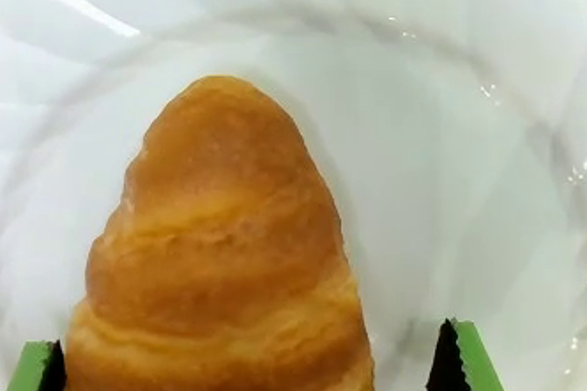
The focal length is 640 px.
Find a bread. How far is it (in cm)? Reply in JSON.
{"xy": [223, 329], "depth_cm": 10.9}
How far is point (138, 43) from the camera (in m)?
0.124
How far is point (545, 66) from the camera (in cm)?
11.6
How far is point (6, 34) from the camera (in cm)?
12.3
